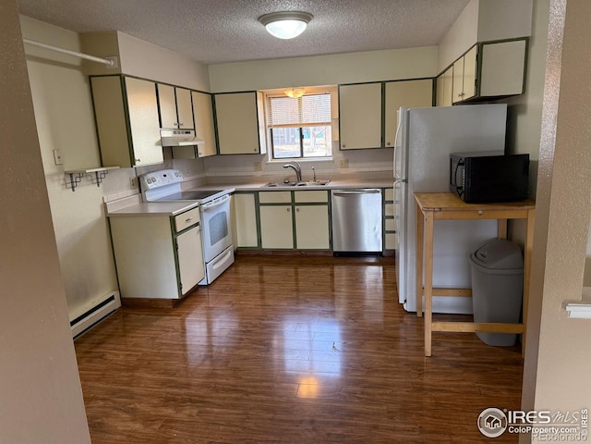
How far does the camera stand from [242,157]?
215 inches

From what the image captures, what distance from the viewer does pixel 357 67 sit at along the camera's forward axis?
4.73m

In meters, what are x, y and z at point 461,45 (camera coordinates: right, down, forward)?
(1.35, -1.43, 3.30)

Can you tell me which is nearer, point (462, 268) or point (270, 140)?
point (462, 268)

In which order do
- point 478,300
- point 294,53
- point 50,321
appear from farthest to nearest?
1. point 294,53
2. point 478,300
3. point 50,321

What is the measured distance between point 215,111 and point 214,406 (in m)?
3.77

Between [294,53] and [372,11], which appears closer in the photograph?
[372,11]

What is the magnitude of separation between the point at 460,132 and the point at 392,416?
1994 mm

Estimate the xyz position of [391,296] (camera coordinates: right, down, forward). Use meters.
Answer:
(0.87, 0.67, 3.63)

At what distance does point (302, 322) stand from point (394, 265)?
1.67 metres

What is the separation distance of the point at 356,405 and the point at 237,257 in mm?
3110

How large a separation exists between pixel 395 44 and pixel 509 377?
349 centimetres

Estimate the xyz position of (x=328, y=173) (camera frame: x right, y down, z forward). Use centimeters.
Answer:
(43, -64, 530)

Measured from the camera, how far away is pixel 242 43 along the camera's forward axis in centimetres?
402

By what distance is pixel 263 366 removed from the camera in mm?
2613

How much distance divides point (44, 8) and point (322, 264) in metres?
3.38

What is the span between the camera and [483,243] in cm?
304

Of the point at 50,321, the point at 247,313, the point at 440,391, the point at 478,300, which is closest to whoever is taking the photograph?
the point at 50,321

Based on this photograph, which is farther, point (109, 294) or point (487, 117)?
point (109, 294)

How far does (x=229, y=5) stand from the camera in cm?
281

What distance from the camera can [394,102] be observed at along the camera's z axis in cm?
467

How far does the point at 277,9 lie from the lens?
118 inches

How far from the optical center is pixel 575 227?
1117mm
